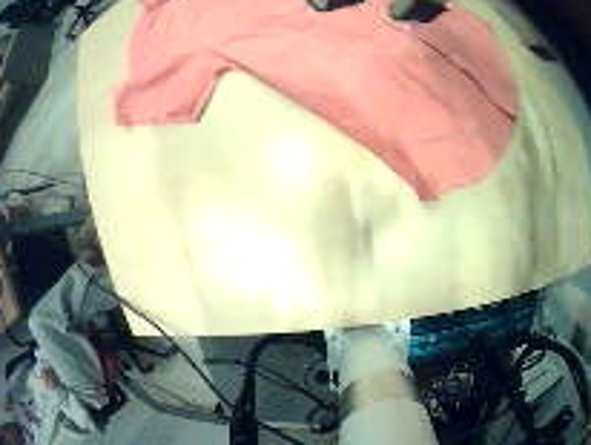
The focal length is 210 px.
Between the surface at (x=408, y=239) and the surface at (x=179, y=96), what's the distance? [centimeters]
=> 34.6 centimeters
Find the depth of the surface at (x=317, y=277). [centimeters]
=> 26.8 centimeters
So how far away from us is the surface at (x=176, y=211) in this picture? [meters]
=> 0.278 meters
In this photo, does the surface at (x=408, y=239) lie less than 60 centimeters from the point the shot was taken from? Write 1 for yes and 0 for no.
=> 1
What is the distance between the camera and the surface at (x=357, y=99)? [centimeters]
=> 24.7 centimeters
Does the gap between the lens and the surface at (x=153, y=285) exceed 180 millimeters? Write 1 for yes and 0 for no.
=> 1
